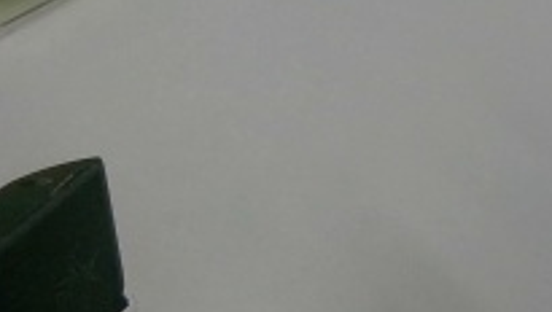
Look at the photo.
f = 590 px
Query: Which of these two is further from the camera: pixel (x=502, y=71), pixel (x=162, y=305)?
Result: pixel (x=502, y=71)
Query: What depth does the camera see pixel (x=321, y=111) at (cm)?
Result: 24.6 cm
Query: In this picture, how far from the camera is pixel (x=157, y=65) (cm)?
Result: 28.4 cm
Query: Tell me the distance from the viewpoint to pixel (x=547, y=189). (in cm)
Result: 19.8 cm
